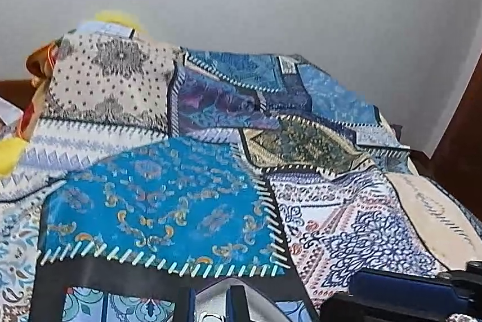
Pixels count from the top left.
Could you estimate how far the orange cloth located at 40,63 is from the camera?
Roughly 62.0 centimeters.
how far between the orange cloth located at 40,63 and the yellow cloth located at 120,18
Roughly 79.9 centimeters.
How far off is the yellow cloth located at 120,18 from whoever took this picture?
Roughly 125.0 centimeters.
